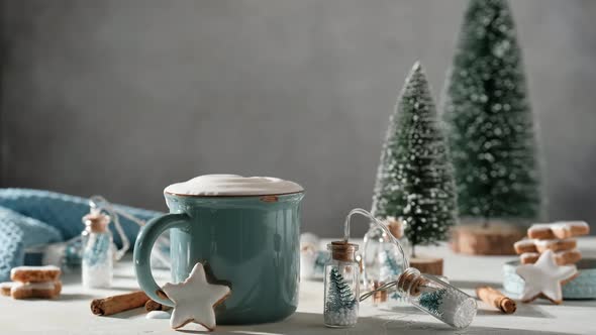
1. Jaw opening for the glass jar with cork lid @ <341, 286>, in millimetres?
20 mm
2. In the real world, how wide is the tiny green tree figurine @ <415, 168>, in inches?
2.1 in wide.
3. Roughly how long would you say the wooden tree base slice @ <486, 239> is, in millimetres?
63 mm end to end.
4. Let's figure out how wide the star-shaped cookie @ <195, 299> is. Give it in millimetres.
35 mm wide.
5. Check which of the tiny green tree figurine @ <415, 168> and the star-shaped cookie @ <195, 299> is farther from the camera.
Looks like the tiny green tree figurine.
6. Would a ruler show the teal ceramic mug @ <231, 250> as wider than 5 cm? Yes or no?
Yes
